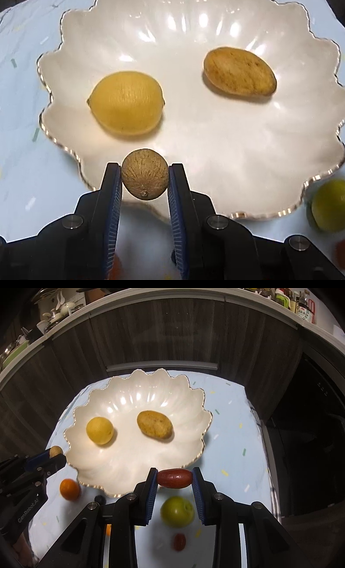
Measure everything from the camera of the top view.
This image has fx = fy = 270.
Question: Checking: how far is the brownish-yellow oval fruit at 239,70 from my camera right now? Give it in mm.
Answer: 241

Question: Checking: how far is the small round brown fruit at 145,174 from my camera right now? Give it in mm.
Answer: 114

Question: Checking: how far is the yellow lemon at 126,102 from my camera right now? Give it in mm.
Answer: 205

Question: Checking: how far is the green round fruit at 336,205 from my camera right now? Give it in mm.
Answer: 190

Question: Checking: how far is the white scalloped bowl at 239,152 from my camera right now? Give it in mm.
Answer: 244

